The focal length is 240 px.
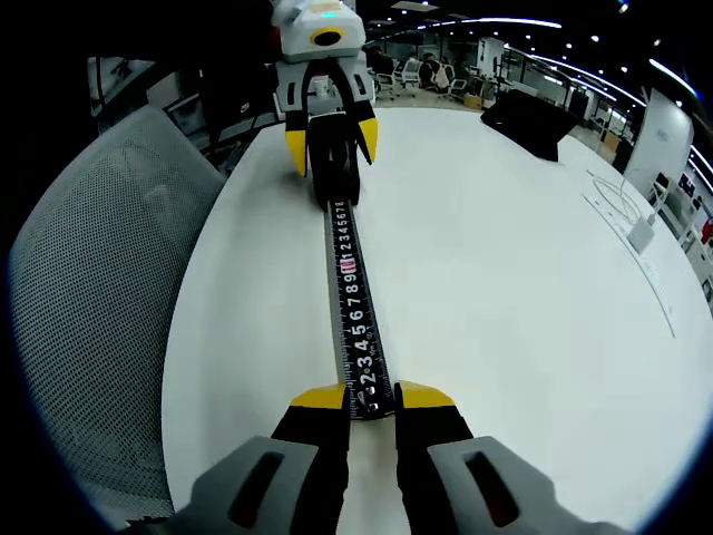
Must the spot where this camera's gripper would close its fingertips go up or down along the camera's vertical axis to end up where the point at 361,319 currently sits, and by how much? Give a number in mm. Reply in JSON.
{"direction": "up", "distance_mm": 33}

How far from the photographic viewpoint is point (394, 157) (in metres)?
0.30

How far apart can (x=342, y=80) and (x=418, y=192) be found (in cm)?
14.7

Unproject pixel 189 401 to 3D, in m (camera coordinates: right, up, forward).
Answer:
(-0.126, -0.092, 0.116)

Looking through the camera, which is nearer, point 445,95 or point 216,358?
point 216,358

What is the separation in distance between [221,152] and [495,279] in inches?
66.22

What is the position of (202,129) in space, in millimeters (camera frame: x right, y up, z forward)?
(-929, 815, 916)

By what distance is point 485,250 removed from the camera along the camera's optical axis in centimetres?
19.0

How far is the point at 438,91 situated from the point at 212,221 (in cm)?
531.4

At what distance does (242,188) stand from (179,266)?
5.32 inches

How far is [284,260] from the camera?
7.54 inches

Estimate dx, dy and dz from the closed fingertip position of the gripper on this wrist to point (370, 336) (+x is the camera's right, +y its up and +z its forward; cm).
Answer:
(-0.1, 2.4, 1.3)

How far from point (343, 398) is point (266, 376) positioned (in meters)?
0.07

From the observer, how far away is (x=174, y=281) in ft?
0.66

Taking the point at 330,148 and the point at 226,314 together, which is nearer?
the point at 226,314

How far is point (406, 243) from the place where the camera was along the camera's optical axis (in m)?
0.20

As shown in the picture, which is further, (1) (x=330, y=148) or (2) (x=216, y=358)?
(1) (x=330, y=148)

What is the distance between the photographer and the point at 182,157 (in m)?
0.23

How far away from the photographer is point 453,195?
241 mm

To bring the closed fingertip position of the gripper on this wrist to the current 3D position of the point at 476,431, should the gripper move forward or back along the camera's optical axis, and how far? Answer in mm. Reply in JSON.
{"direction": "back", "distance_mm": 21}

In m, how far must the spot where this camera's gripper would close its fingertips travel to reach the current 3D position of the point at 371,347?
0.02

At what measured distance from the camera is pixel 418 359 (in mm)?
137

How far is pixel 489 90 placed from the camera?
3295 mm

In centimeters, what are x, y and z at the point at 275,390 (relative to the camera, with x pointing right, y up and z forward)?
(-5.6, -7.3, 12.6)

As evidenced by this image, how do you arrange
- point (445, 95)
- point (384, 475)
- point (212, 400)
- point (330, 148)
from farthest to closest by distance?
1. point (445, 95)
2. point (330, 148)
3. point (212, 400)
4. point (384, 475)

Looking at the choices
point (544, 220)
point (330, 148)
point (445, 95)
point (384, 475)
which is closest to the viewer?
point (384, 475)

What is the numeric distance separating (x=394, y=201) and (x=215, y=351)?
214 mm
